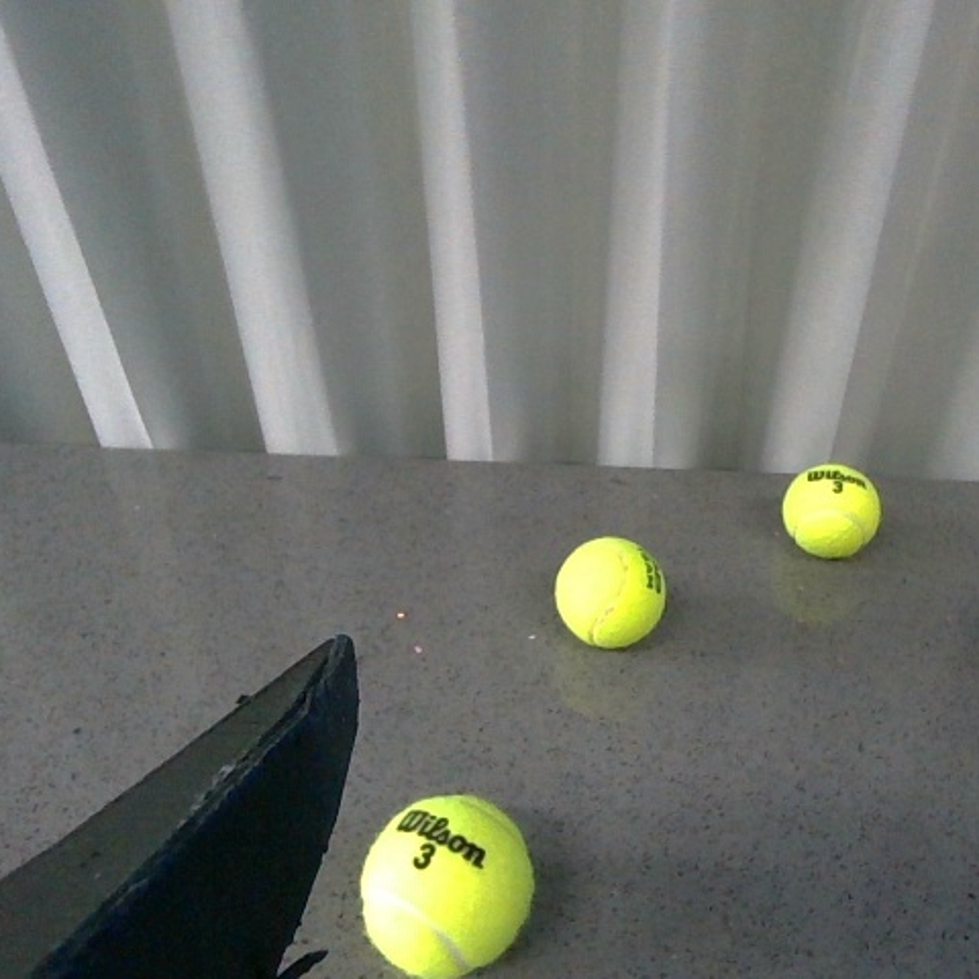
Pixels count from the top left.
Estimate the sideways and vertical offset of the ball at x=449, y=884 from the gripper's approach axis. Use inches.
2.7 in to the left, 8.2 in down

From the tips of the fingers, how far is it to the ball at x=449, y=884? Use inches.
approx 9.7 in

